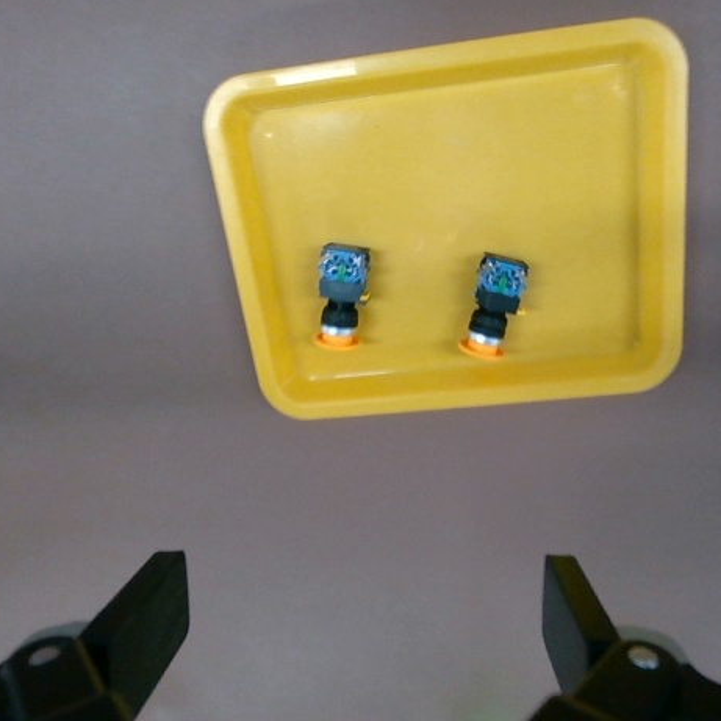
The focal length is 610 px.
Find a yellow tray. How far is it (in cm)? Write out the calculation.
Pixel: (530, 146)
Opposite edges: (232, 257), (682, 198)
Span in pixels = sqrt((682 - 232)^2 + (257 - 198)^2) = 454 px
Physical span: about 33.4 cm
Depth = focal length * physical span / span in pixels = 610 * 33.4 / 454 = 44.9 cm
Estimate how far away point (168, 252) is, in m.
0.492
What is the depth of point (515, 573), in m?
0.566
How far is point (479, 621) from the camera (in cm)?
58.7
